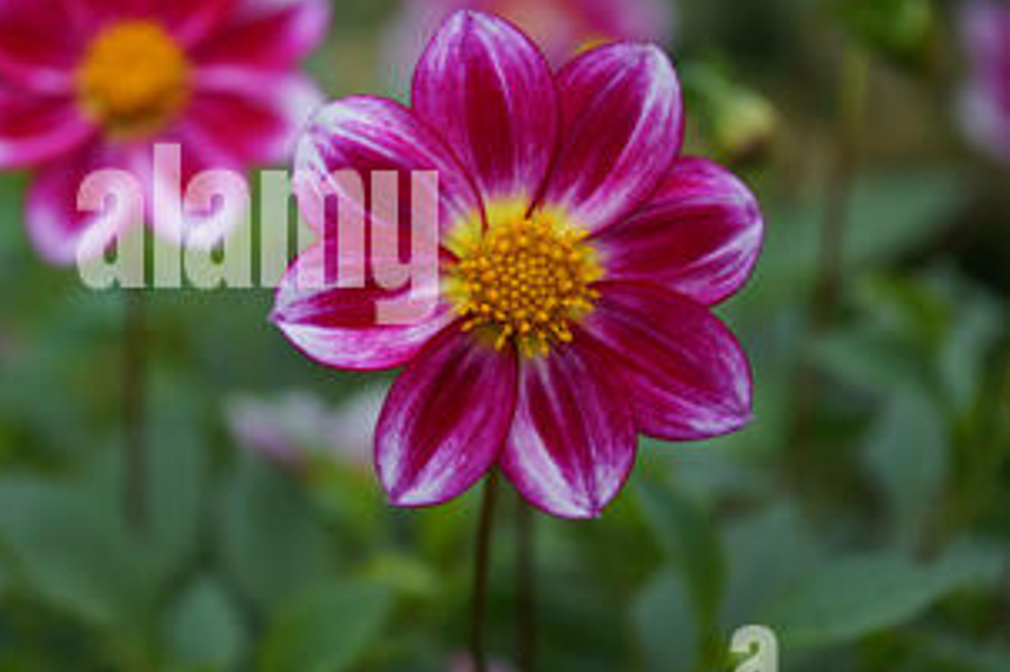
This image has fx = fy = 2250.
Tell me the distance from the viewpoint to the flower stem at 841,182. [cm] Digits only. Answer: 43.7
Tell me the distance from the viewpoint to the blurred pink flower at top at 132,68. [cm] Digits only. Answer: 40.5
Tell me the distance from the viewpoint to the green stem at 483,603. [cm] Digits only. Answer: 32.0
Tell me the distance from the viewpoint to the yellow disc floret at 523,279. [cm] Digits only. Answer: 31.6
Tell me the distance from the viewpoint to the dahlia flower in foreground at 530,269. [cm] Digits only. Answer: 31.6
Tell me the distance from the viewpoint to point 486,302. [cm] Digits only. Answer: 31.6
